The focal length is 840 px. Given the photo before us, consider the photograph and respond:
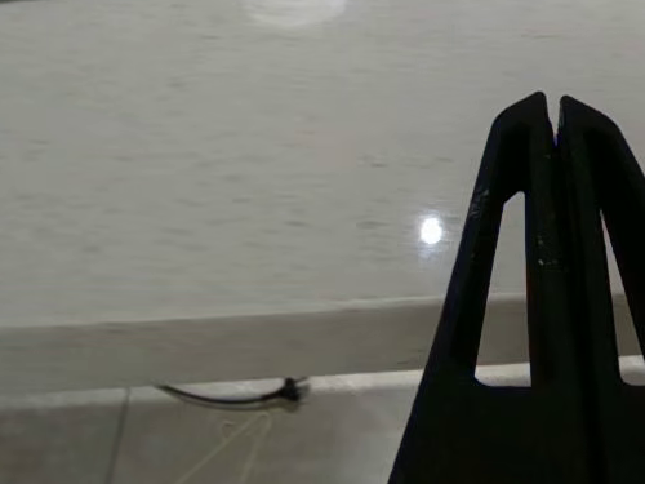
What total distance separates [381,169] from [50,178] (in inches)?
4.90

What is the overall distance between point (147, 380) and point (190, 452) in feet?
3.08

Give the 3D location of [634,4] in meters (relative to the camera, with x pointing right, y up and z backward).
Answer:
(0.156, 0.120, -0.396)

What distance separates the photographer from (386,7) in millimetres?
407

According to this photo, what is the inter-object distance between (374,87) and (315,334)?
12.5cm

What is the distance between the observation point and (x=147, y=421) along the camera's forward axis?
1.25m

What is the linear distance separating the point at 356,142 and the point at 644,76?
0.444ft

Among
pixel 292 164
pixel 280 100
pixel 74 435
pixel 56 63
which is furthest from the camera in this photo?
pixel 74 435

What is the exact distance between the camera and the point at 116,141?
1.154 ft

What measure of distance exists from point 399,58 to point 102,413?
3.295 feet

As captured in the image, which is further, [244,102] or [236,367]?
[244,102]

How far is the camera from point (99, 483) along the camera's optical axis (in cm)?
119.5

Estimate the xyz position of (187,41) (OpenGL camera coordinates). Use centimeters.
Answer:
(-6.1, 9.2, -39.6)

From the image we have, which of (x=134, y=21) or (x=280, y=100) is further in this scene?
(x=134, y=21)

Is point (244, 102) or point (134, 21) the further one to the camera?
point (134, 21)

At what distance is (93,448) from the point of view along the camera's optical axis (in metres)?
1.23

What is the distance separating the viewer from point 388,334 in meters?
0.29

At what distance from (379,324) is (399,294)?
12 mm

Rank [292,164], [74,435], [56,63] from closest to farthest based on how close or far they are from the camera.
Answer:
[292,164] < [56,63] < [74,435]

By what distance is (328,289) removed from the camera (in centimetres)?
29.0

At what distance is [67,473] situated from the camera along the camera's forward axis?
1.21m

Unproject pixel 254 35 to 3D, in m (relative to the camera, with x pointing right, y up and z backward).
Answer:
(-0.031, 0.097, -0.396)

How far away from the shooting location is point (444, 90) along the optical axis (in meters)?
0.36
